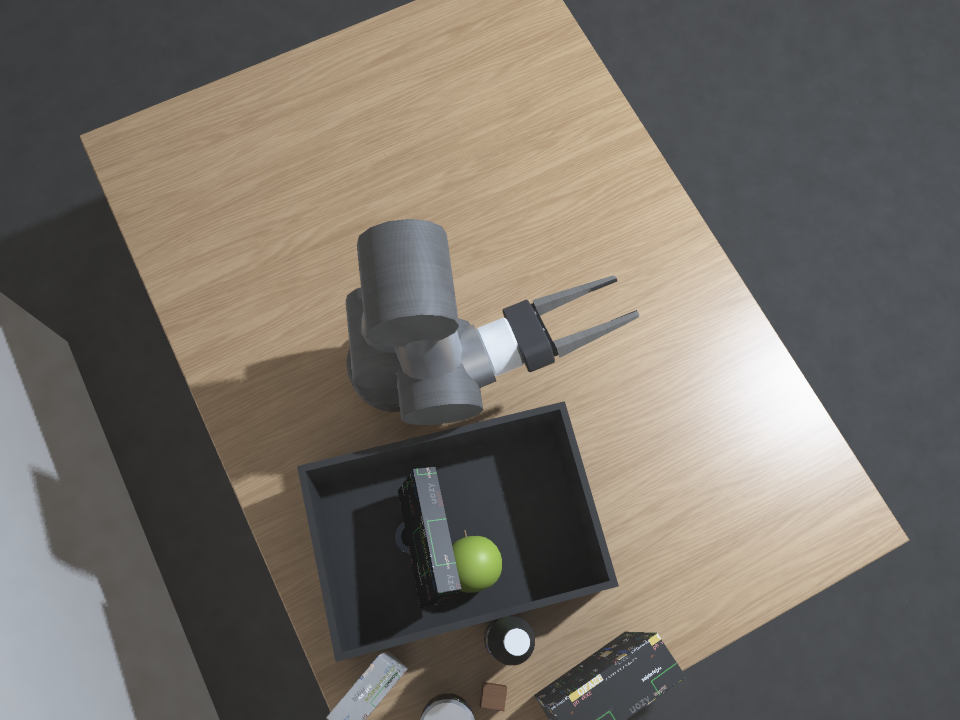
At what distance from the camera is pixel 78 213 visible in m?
2.159

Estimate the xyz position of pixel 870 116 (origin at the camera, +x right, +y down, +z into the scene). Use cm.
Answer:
(104.6, -65.2, 231.9)

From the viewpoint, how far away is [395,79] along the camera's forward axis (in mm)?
1499

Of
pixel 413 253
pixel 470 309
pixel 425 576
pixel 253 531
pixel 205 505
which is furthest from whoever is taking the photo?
pixel 205 505

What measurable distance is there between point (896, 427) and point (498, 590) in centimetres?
127.8

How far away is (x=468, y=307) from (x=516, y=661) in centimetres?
55.2

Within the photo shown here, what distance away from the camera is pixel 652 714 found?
186.1 centimetres

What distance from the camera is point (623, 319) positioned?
1.139 metres

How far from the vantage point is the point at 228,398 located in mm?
1323

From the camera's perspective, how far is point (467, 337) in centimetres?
113.8

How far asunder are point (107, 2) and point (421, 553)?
1.934m

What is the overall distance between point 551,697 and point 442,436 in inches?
14.36

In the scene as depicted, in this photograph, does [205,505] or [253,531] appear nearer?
[253,531]

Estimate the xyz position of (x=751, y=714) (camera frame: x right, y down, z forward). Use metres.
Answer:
(0.586, 0.765, 1.867)

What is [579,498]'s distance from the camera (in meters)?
1.224

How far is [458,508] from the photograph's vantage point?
1283mm
